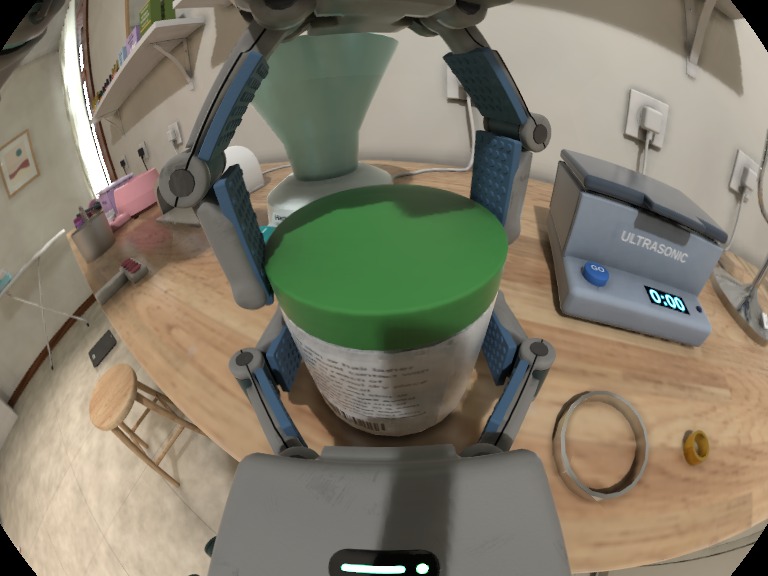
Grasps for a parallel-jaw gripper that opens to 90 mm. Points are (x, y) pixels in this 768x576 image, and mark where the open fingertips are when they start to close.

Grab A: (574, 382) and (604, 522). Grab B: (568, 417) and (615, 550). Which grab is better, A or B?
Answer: A

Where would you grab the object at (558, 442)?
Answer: [[571, 385], [627, 509]]

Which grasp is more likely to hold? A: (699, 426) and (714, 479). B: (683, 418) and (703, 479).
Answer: B

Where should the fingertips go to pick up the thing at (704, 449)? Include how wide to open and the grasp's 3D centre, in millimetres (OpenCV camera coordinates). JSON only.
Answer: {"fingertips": [[684, 421], [700, 478]], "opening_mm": 44, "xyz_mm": [201, 105, 66]}

